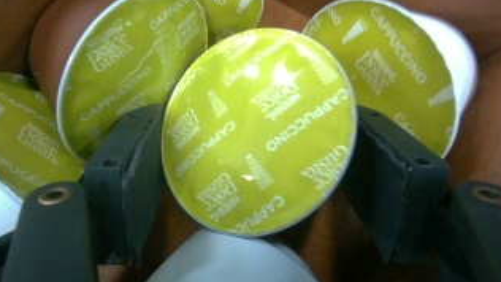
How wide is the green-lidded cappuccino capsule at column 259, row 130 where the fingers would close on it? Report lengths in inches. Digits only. 1.7
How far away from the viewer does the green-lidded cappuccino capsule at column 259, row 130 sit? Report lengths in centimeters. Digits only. 7.3
